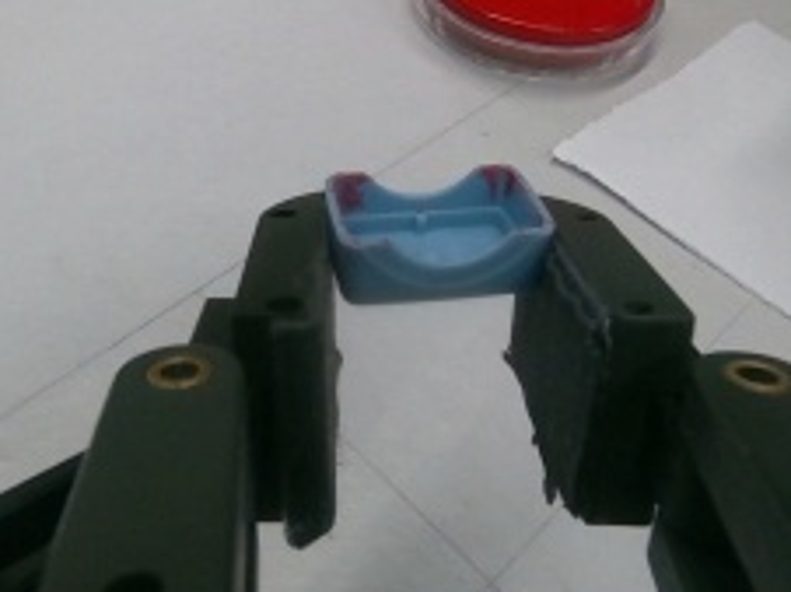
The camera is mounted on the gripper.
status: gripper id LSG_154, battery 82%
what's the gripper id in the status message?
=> the gripper id is LSG_154.
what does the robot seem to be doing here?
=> it seems to be holding a small blue plastic piece between its gripper's jaws.
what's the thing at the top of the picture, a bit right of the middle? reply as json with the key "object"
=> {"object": "round clear dish with something red in it"}
Give me the longest visible dimension of the thing at (439, 236). No need to be exact. Reply in plain English.
=> Roughly 2cm at its longest.
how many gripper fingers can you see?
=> two fingers
